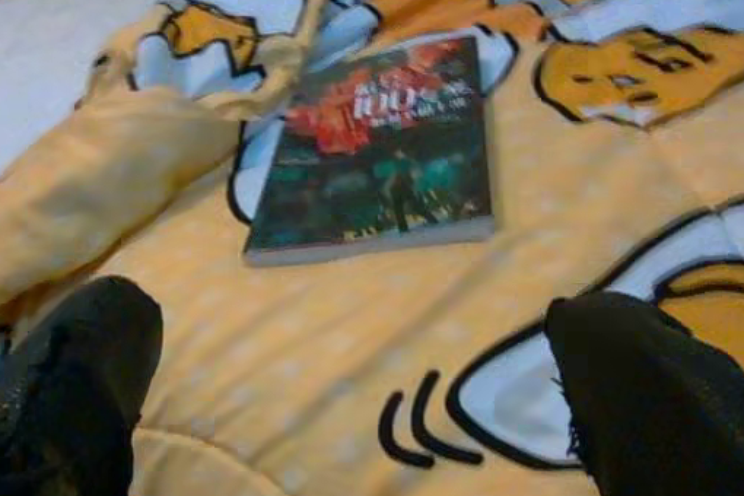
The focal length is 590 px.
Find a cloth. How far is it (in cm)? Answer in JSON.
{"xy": [368, 406], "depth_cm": 25.2}
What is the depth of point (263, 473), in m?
0.26
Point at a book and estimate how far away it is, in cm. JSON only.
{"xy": [381, 165], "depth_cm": 35.7}
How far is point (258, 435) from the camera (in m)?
0.27
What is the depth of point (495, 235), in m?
0.29
